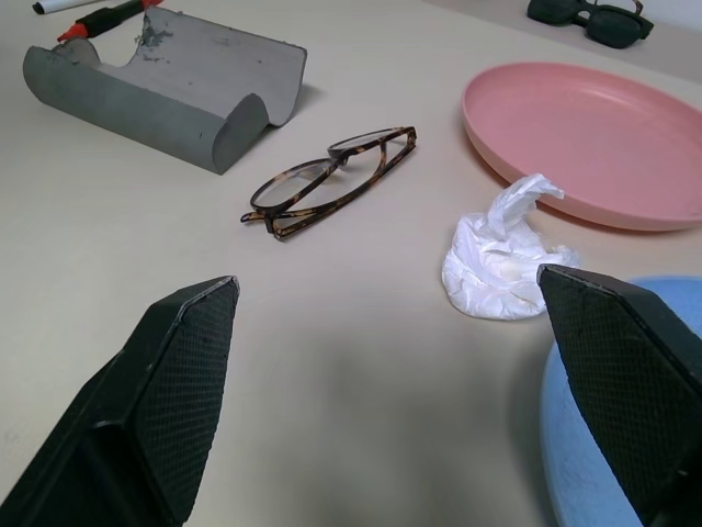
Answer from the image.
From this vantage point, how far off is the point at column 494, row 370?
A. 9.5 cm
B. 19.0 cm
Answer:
B
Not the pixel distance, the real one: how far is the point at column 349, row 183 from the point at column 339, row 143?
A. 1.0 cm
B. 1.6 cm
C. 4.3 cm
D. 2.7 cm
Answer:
C
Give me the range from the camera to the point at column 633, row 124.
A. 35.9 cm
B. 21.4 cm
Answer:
A
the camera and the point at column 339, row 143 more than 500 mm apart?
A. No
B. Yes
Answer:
A
